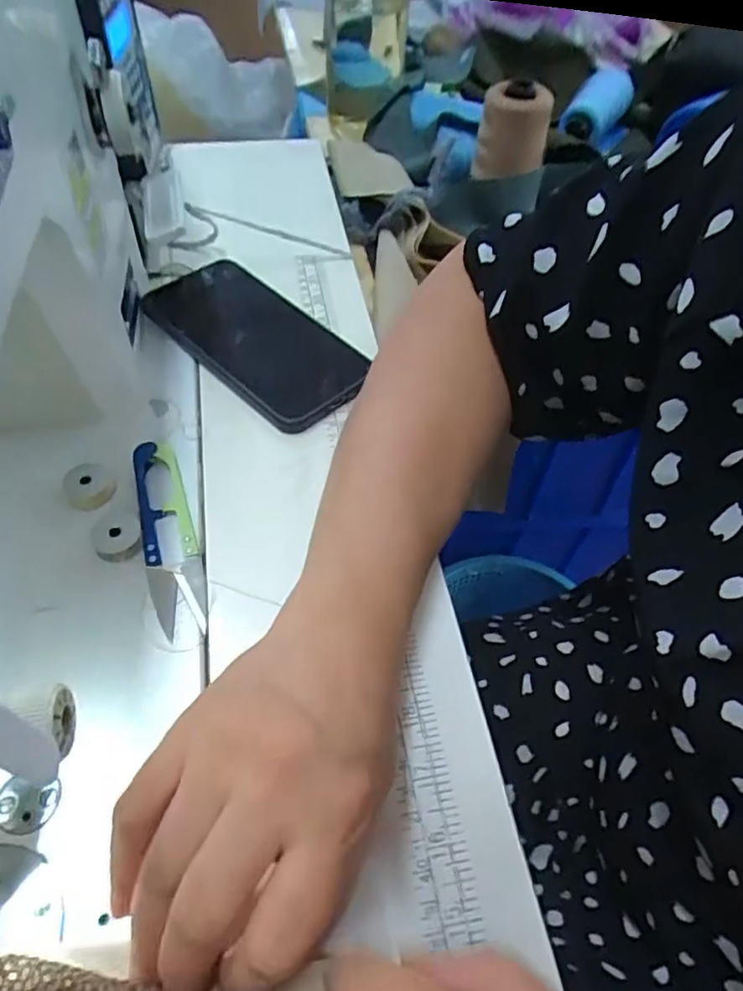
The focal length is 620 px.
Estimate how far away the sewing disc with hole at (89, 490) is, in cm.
33.9
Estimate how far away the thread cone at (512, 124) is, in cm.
52.0
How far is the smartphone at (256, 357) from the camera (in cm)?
42.1
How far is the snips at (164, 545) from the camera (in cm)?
32.8
